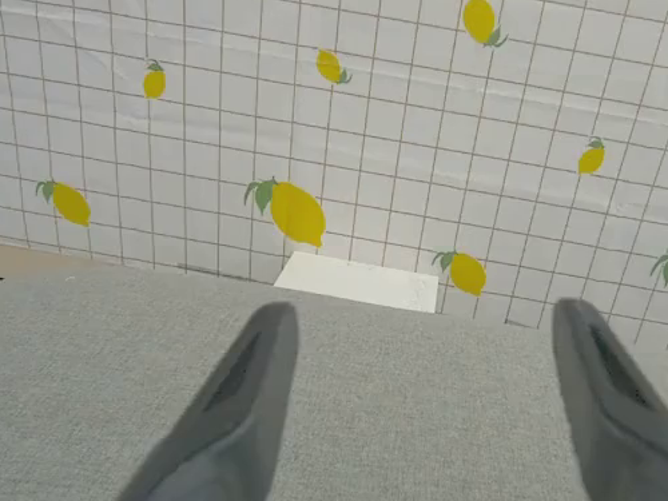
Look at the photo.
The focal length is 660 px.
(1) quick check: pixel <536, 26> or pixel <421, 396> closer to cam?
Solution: pixel <421, 396>
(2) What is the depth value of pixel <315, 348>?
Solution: about 39.9 cm
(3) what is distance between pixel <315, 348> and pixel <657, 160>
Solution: about 65.9 cm
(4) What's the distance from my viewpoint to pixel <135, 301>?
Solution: about 44.5 cm
